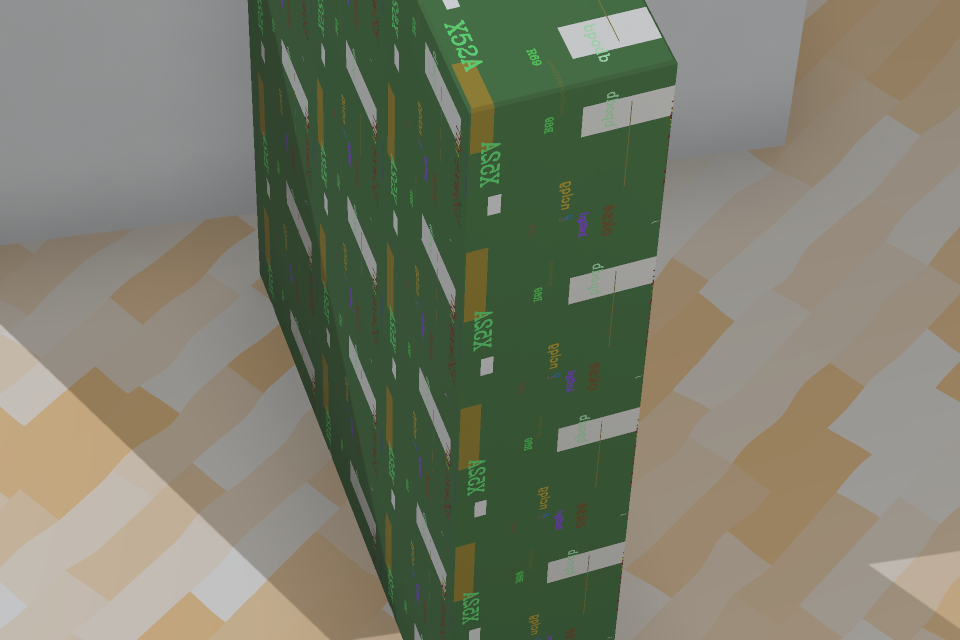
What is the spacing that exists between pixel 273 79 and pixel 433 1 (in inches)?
8.34

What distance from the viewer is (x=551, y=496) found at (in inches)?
34.38

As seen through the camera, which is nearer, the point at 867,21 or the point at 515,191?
the point at 515,191

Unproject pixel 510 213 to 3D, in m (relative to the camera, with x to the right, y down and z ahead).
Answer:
(0.007, -0.026, 0.771)

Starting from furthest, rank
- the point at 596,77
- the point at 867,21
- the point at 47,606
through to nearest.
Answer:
the point at 867,21 → the point at 47,606 → the point at 596,77

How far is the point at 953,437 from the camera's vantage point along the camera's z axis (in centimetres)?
104.2

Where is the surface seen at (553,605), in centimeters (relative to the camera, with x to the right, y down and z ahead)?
(2.1, 8.2, 91.8)

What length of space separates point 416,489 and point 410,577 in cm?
5.1

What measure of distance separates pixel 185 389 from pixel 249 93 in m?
0.100

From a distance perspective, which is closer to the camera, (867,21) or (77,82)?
(77,82)

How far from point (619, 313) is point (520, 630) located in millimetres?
141

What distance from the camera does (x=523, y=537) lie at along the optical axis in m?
0.884

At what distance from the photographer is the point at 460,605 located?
2.955ft

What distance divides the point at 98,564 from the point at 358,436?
9.7 cm

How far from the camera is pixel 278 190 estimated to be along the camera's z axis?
100.2 centimetres

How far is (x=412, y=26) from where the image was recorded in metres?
0.770

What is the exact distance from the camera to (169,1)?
3.299 ft

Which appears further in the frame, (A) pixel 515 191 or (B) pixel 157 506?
(B) pixel 157 506

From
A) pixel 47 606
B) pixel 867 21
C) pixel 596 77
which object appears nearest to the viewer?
pixel 596 77

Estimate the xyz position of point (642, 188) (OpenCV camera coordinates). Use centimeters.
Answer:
(4.0, -3.2, 78.1)

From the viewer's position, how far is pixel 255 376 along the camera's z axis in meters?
1.050

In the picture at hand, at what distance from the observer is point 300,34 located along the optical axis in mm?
906

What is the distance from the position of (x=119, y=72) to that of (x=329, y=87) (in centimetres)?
16.1
